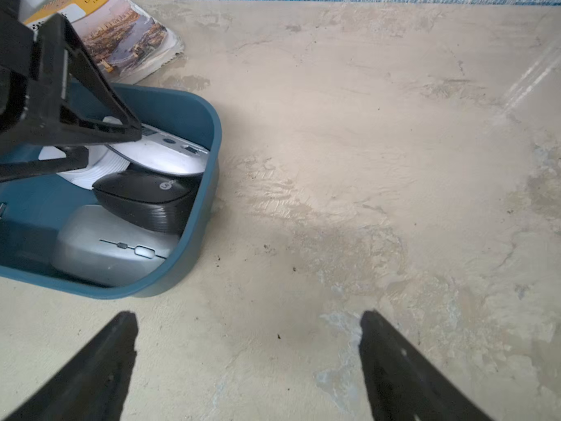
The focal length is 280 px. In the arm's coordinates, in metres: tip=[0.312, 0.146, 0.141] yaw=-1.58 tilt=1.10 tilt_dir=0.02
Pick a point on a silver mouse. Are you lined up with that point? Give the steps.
Silver mouse: pixel (110, 245)
Spot straight below the gripper: (259, 361)
Offset right in the picture ≈ -0.116 m
Offset up in the picture ≈ 0.070 m
Picture right, in the arm's axes = (cos(yaw), sin(yaw)) = (cos(-1.58), sin(-1.58)) = (-0.009, -1.000)
Picture up, in the arm's axes = (-sin(yaw), cos(yaw)) = (1.000, -0.009)
Move = offset right × picture right + offset up × picture up = -0.116 × (-0.009, -1.000) + 0.070 × (1.000, -0.009) = (0.071, 0.115) m
Goal = tip + move = (0.312, 0.146) + (0.071, 0.115) = (0.383, 0.261) m
Distance to move = √(0.071² + 0.115²) = 0.135 m
Lined up (within 0.02 m)? 0.135 ≥ 0.02, so no
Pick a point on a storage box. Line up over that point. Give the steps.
Storage box: pixel (214, 128)
Spot straight below the gripper: (259, 361)
Offset right in the picture ≈ -0.033 m
Offset up in the picture ≈ 0.151 m
Picture right, in the arm's axes = (cos(yaw), sin(yaw)) = (cos(-1.58), sin(-1.58)) = (-0.009, -1.000)
Picture up, in the arm's axes = (-sin(yaw), cos(yaw)) = (1.000, -0.009)
Move = offset right × picture right + offset up × picture up = -0.033 × (-0.009, -1.000) + 0.151 × (1.000, -0.009) = (0.151, 0.032) m
Goal = tip + move = (0.312, 0.146) + (0.151, 0.032) = (0.463, 0.178) m
Distance to move = √(0.151² + 0.032²) = 0.154 m
Lined up to begin with (within 0.02 m)? 0.154 ≥ 0.02, so no
